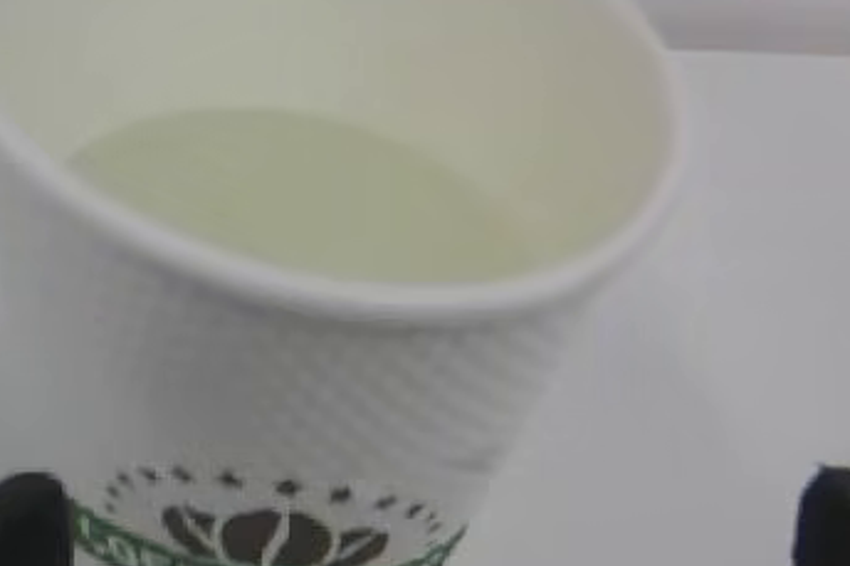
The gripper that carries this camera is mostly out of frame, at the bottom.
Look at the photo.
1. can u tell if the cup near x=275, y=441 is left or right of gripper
I'd say left.
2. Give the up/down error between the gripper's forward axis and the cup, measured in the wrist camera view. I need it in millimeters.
9 mm up in the wrist view.
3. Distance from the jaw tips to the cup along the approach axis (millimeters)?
Something like 8 mm.
